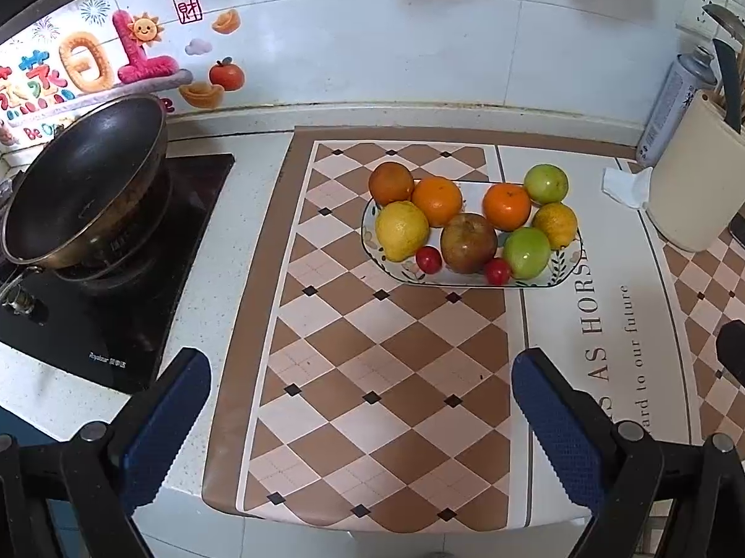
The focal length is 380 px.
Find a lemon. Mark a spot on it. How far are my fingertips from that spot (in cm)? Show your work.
Where the fingertips would meet: at (358, 339), depth: about 13.1 cm
Lemon: at (403, 224), depth: about 40.9 cm
Forward = object depth - fingertip depth = 40.9 - 13.1 = 27.8 cm
Right of the fingertips: about 4.8 cm
Down from the fingertips: about -5.3 cm
Distance = sqrt(forward^2 + right^2 + down^2) = sqrt(27.8^2 + 4.8^2 + (-5.3)^2) = 28.7 cm
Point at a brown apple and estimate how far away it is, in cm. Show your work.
Pixel: (468, 241)
Edges: (468, 213), (468, 273)
Span in the image = 273 - 213 = 60 px
Actual span: about 6.6 cm
Distance from the camera = focal length * actual span / span in the image = 380 * 6.6 / 60 = 41.8 cm
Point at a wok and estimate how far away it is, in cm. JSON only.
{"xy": [79, 191], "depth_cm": 48.8}
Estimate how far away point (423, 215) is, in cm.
42.6
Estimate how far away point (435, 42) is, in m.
0.48
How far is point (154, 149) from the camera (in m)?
0.39
